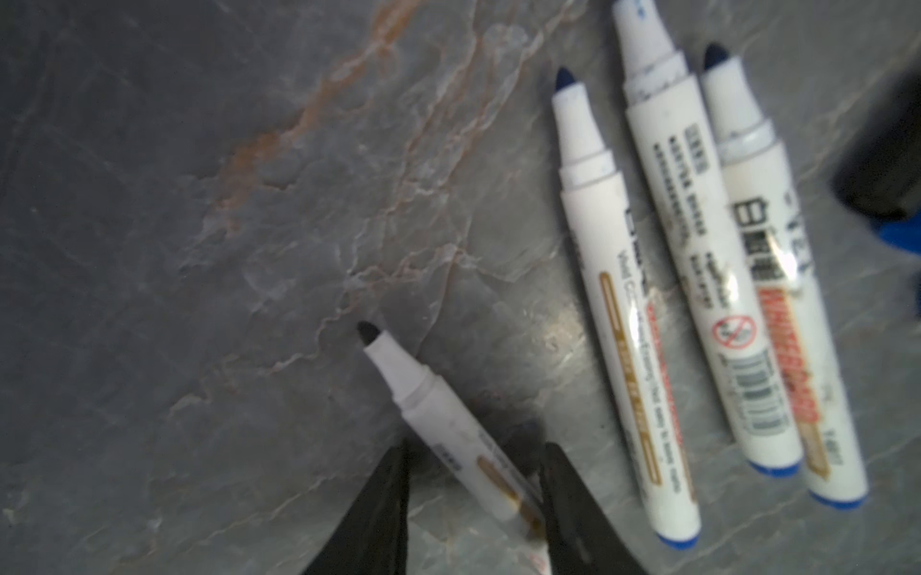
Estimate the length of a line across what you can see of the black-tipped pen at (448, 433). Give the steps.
Real size ≈ 1.4 cm
Opposite edges: (430, 450), (472, 414)
Size in pixels = sqrt((472 - 430)^2 + (450 - 414)^2) = 55 px
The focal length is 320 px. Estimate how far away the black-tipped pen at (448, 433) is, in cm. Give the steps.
Distance = focal length * real size / size in pixels = 320 * 1.4 / 55 = 8.1 cm
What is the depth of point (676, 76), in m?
0.068
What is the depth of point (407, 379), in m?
0.084
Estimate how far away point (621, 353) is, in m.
0.082
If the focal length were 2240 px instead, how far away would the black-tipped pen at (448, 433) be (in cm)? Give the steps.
Distance = focal length * real size / size in pixels = 2240 * 1.4 / 55 = 57.0 cm
